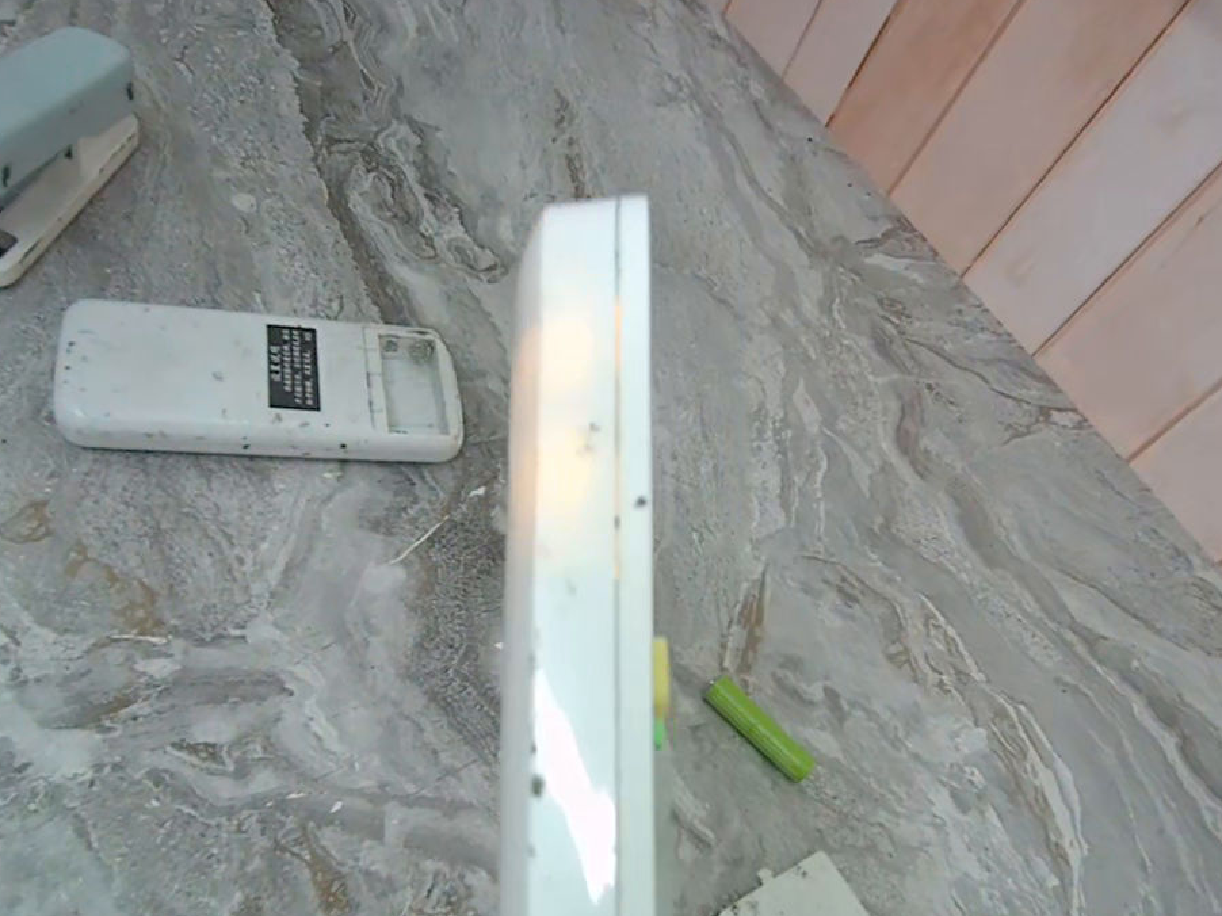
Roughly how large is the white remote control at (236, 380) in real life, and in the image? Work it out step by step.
Physical span ≈ 13.2 cm
Edges: (55, 372), (457, 391)
Span in the image = √((457 - 55)² + (391 - 372)²) = 402 px
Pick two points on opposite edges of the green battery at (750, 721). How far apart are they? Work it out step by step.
Physical span ≈ 4.4 cm
Edges: (711, 683), (807, 775)
Span in the image = √((807 - 711)² + (775 - 683)²) = 133 px
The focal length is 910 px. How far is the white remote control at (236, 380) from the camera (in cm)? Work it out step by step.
Distance from the camera = focal length × physical span / span in the image = 910 × 13.2 / 402 = 29.9 cm
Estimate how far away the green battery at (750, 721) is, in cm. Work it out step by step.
Distance from the camera = focal length × physical span / span in the image = 910 × 4.4 / 133 = 30.1 cm
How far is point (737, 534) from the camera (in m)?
0.37
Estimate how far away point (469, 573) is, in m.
0.32
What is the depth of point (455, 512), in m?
0.33
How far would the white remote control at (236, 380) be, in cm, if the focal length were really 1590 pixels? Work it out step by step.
Distance from the camera = focal length × physical span / span in the image = 1590 × 13.2 / 402 = 52.2 cm
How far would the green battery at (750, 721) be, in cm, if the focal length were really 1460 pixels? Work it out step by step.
Distance from the camera = focal length × physical span / span in the image = 1460 × 4.4 / 133 = 48.3 cm
